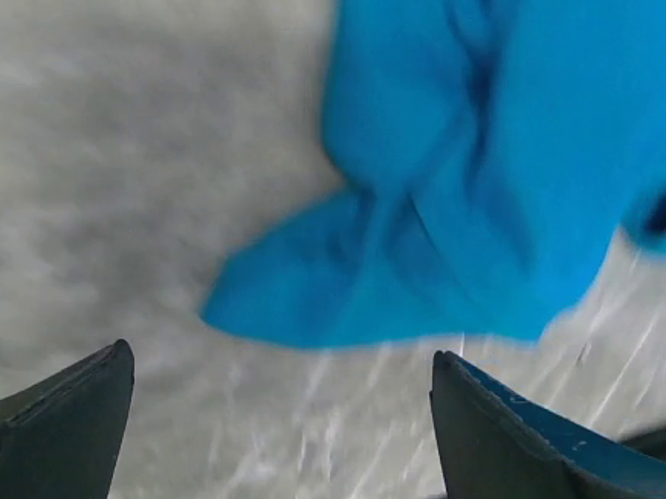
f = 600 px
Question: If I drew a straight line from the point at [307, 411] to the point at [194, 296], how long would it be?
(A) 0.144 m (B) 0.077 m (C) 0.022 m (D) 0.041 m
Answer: B

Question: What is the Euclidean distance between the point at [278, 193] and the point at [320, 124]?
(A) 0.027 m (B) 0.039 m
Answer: A

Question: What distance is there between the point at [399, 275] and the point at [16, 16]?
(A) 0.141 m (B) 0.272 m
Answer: A

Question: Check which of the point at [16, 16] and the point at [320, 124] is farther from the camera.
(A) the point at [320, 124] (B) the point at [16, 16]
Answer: A

